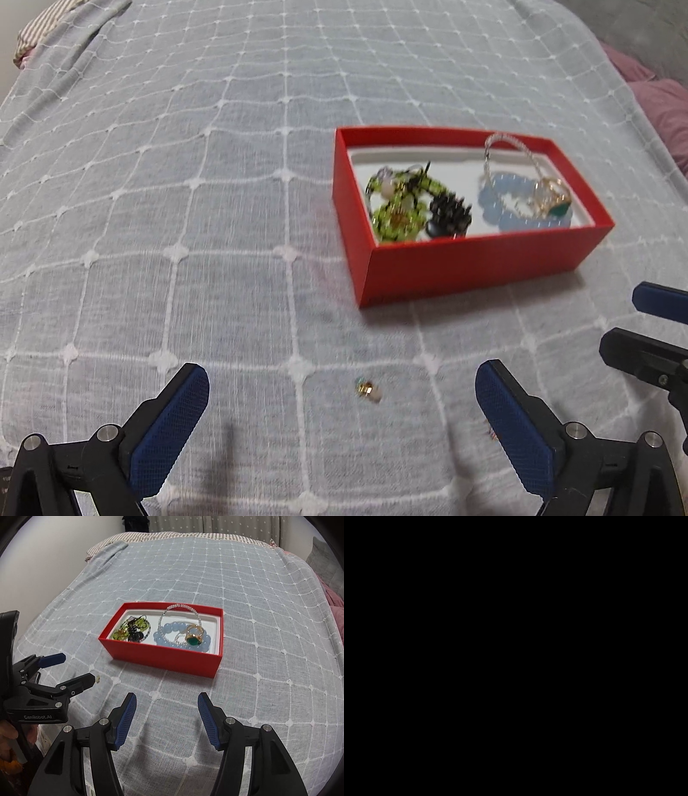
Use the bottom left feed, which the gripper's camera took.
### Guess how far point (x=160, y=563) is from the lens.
~22.4 inches.

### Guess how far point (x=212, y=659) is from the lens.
~6.4 inches.

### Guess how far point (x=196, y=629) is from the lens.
~7.6 inches.

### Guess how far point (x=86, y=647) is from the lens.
~10.7 inches.

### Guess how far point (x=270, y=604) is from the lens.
~11.9 inches.

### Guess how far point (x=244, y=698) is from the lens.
~6.8 inches.

